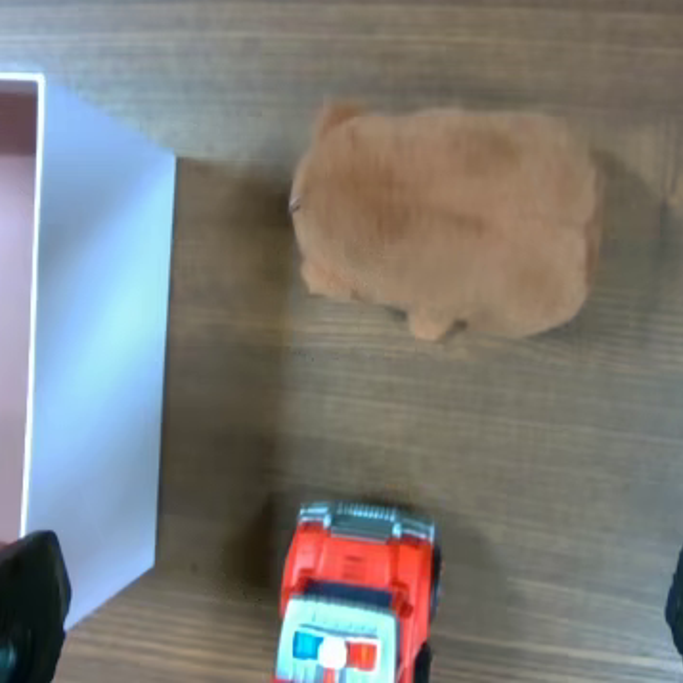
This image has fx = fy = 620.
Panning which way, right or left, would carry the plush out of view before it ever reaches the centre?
Left
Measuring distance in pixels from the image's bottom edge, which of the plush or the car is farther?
The plush
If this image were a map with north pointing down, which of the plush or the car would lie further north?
The car
